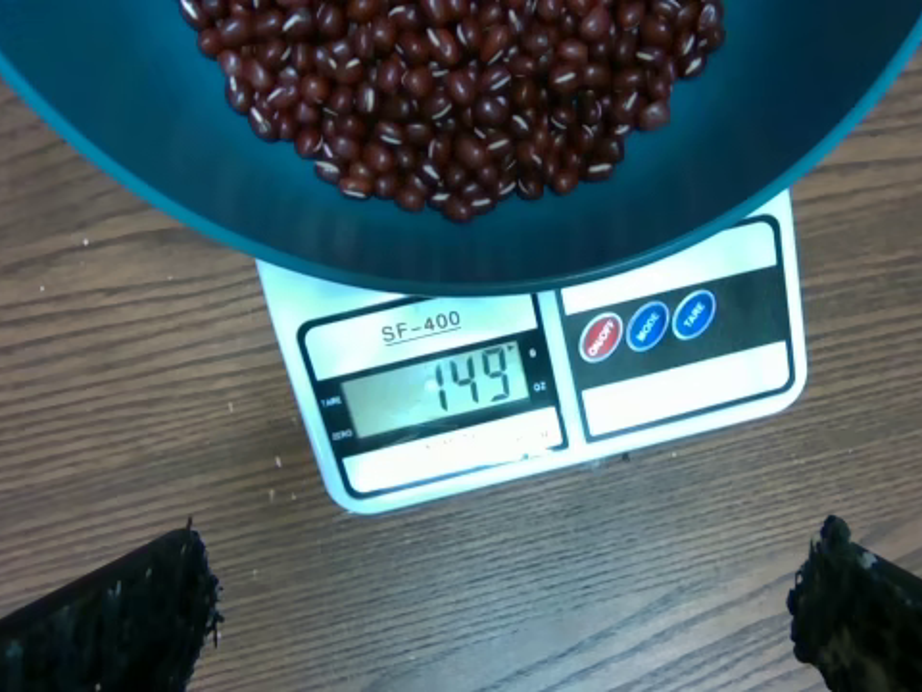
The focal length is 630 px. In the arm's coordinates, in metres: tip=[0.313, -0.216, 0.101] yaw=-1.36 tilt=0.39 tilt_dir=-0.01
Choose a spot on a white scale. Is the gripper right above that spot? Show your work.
White scale: at (467, 393)
Going straight down, the gripper lands at: (488, 435)
Gap right in the picture ≈ -0.006 m
Gap up in the picture ≈ 0.014 m
Picture right, in the arm's axes = (cos(yaw), sin(yaw)) = (cos(-1.36), sin(-1.36)) = (0.209, -0.978)
Picture up, in the arm's axes = (-sin(yaw), cos(yaw)) = (0.978, 0.209)
Move = gap right × picture right + gap up × picture up = -0.006 × (0.209, -0.978) + 0.014 × (0.978, 0.209) = (0.012, 0.009) m
Goal = tip + move = (0.313, -0.216) + (0.012, 0.009) = (0.325, -0.207) m
Length of the move = √(0.012² + 0.009²) = 0.015 m
Lined up (within 0.02 m)? 0.015 < 0.02, so yes
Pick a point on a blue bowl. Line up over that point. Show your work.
Blue bowl: at (100, 58)
Going straight down, the gripper lands at: (488, 435)
Gap right in the picture ≈ -0.072 m
Gap up in the picture ≈ 0.083 m
Picture right, in the arm's axes = (cos(yaw), sin(yaw)) = (cos(-1.36), sin(-1.36)) = (0.209, -0.978)
Picture up, in the arm's axes = (-sin(yaw), cos(yaw)) = (0.978, 0.209)
Move = gap right × picture right + gap up × picture up = -0.072 × (0.209, -0.978) + 0.083 × (0.978, 0.209) = (0.066, 0.088) m
Goal = tip + move = (0.313, -0.216) + (0.066, 0.088) = (0.379, -0.128) m
Length of the move = √(0.066² + 0.088²) = 0.110 m
Lined up to begin with (within 0.02 m)? 0.110 ≥ 0.02, so no
